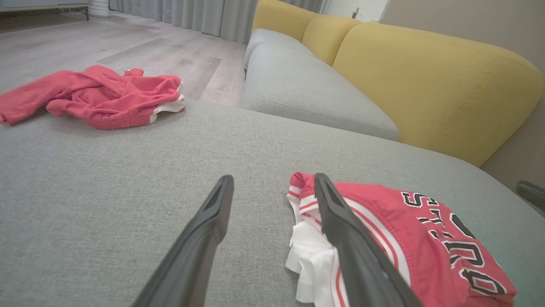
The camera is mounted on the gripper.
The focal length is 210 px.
Of the yellow backrest near 426,77 and pixel 478,212, the one sitting further away is the yellow backrest near 426,77.
The estimated depth of pixel 271,70 from the camera is 0.852 m.
Between pixel 207,16 and pixel 59,55, the nearer to the camera turns out to be pixel 59,55.
The camera sees pixel 259,166 at a depth of 0.279 m.
Pixel 350,87 is at a depth of 0.950 m.
Pixel 206,41 lies at roughly 2.764 m from the camera.
The yellow backrest near 426,77 and pixel 350,87 are 0.296 m apart.
